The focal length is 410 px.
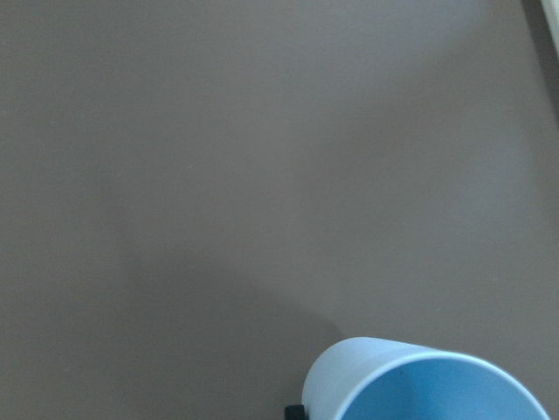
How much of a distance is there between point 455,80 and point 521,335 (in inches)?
6.09

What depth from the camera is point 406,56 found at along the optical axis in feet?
0.789

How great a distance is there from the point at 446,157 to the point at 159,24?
177mm

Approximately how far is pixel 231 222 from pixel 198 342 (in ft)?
0.204

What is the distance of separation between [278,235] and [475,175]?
124 millimetres

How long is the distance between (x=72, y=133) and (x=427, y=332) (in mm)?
214

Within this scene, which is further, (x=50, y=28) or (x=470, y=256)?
(x=470, y=256)

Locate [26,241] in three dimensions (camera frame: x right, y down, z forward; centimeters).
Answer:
(-12.1, 1.4, 19.4)

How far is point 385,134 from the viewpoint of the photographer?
0.765 feet

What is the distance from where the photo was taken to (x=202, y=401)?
0.658ft

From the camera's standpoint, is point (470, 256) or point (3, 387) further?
point (470, 256)

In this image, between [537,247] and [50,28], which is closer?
[50,28]

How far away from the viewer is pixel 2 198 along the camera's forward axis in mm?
194

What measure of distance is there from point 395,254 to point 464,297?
0.048 m

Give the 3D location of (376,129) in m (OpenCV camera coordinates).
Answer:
(0.055, -0.047, 0.232)

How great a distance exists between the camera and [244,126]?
0.718 ft

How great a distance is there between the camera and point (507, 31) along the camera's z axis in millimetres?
255

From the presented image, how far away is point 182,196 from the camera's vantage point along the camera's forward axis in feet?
0.686

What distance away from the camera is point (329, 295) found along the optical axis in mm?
218

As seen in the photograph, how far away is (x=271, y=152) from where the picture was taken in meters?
0.220

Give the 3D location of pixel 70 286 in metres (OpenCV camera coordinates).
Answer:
(-0.101, 0.036, 0.195)
